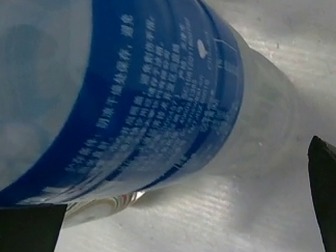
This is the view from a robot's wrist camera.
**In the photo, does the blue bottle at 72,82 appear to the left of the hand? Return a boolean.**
True

